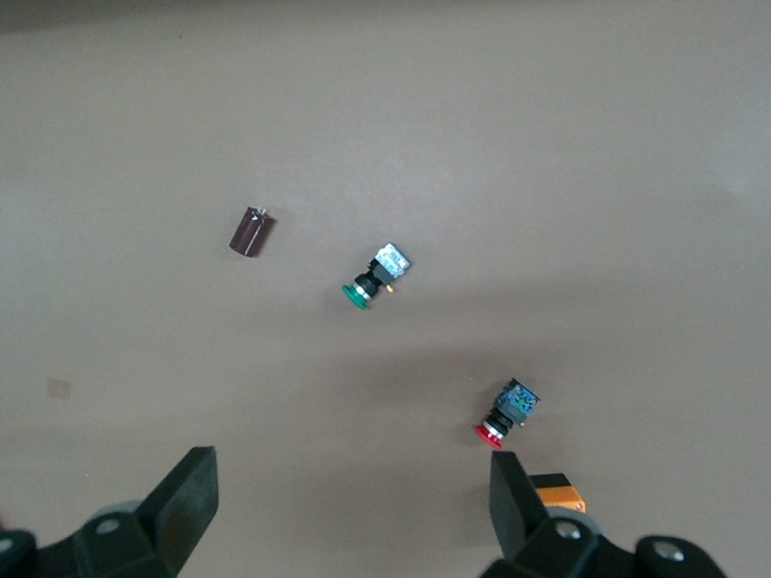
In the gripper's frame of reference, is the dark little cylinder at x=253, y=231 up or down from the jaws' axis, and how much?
up 84 mm
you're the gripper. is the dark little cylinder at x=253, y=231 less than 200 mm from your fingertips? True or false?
false
